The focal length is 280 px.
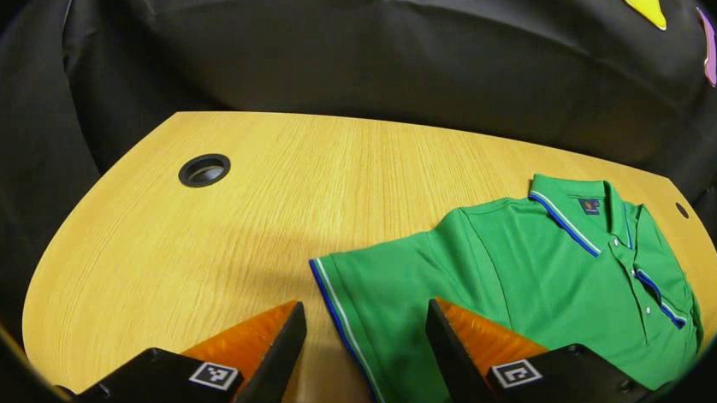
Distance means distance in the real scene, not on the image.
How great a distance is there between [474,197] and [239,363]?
233mm

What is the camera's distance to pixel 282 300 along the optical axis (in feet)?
0.490

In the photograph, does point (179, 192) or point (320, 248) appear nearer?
point (320, 248)

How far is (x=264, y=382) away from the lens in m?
0.074

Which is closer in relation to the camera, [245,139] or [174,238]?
[174,238]

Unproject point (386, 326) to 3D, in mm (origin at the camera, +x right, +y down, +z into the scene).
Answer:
(15, 80, 140)

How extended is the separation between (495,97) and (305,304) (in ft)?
1.140

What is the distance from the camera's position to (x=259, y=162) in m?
0.248

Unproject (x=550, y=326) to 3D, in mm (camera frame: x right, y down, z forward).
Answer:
(126, 96, 131)

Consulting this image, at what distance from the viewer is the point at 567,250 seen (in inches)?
7.35

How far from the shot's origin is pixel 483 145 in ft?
1.051

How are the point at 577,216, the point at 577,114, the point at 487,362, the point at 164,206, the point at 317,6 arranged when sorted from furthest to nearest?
the point at 577,114, the point at 317,6, the point at 577,216, the point at 164,206, the point at 487,362

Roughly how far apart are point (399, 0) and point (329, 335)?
357 mm

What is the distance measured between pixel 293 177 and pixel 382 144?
4.43 inches

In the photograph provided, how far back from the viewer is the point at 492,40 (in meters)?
0.248

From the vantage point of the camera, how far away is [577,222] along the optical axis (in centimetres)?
20.4

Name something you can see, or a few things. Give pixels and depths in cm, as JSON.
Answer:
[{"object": "shirt", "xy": [528, 283], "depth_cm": 16.1}, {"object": "wooden table", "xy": [186, 257], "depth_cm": 15.8}]

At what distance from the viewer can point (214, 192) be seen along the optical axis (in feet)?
0.695
